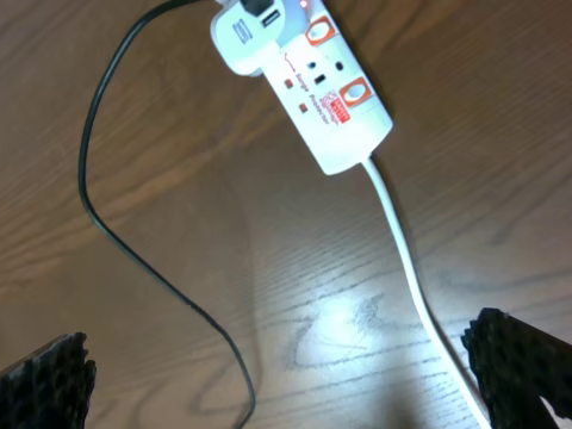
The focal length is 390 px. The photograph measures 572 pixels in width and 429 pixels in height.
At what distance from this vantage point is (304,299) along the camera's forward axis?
374 mm

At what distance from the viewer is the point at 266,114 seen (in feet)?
1.117

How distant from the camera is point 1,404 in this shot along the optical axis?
0.205 feet

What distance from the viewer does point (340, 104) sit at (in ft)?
0.990

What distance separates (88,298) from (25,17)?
1.001 feet

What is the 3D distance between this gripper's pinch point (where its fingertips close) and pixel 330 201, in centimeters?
26.0

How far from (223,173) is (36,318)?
321 millimetres

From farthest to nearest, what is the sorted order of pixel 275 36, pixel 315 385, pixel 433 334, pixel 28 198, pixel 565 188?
pixel 28 198
pixel 315 385
pixel 433 334
pixel 565 188
pixel 275 36

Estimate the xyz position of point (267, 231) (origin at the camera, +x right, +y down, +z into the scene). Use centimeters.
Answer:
(-1.8, 1.6, 36.7)

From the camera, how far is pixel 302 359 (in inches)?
15.37

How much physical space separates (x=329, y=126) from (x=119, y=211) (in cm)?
23.8

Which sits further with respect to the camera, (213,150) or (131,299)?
(131,299)

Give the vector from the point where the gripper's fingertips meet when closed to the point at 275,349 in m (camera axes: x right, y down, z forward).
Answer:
(-0.005, 0.104, 0.300)

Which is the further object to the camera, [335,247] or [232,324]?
[232,324]

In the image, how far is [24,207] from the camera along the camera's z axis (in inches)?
16.74

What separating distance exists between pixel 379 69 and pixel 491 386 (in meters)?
0.275

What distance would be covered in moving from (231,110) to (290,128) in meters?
0.056

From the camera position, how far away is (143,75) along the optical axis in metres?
0.356

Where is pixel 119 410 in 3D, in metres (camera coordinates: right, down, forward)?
(-0.207, 0.244, 0.468)

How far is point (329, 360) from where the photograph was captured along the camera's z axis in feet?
1.260

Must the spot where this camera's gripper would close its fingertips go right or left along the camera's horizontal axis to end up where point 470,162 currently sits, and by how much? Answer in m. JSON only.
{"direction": "right", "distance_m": 0.151}

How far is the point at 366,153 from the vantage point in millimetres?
304

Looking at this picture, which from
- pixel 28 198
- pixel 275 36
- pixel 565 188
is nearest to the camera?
pixel 275 36

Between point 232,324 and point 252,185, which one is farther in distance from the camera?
point 232,324

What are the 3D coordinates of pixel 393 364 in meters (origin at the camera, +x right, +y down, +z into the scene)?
(0.101, 0.141, 0.369)

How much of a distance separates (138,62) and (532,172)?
0.349 m

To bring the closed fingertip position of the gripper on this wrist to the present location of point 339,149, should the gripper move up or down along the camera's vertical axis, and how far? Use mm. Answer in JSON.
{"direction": "up", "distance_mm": 86}
